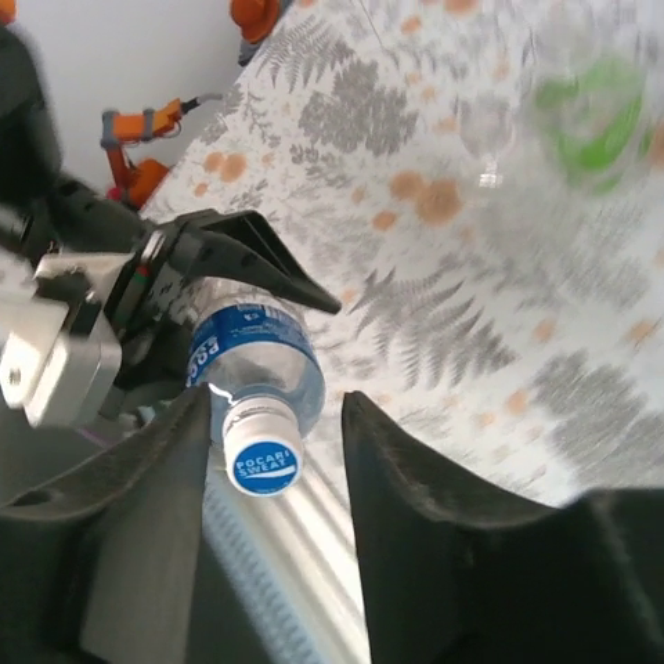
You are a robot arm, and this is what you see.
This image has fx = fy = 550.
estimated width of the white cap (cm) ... 3.0
